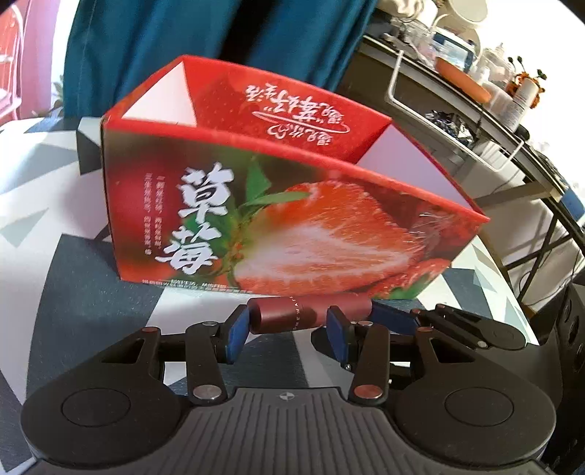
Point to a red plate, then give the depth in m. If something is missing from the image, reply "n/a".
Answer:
n/a
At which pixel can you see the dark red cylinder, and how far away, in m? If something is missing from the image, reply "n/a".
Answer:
(288,317), 0.154 meters
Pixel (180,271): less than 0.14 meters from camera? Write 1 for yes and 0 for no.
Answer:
0
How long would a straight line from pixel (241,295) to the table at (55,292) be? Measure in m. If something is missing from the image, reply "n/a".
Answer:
0.155 meters
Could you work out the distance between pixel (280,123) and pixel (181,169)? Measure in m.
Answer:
0.244 meters
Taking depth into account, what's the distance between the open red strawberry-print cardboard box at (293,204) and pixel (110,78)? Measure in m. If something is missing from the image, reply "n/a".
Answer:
0.396 meters
